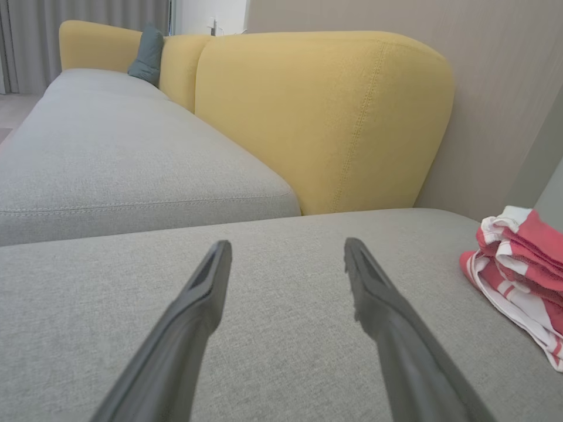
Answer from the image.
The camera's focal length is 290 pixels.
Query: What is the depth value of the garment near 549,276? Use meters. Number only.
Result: 0.243
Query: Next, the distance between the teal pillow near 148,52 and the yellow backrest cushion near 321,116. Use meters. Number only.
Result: 1.908
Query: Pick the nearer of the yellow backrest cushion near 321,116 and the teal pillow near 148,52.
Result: yellow backrest cushion
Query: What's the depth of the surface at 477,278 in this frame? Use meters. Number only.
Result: 0.295
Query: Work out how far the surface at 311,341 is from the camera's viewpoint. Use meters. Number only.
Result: 0.203
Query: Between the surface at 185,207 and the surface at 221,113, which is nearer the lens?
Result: surface at 185,207
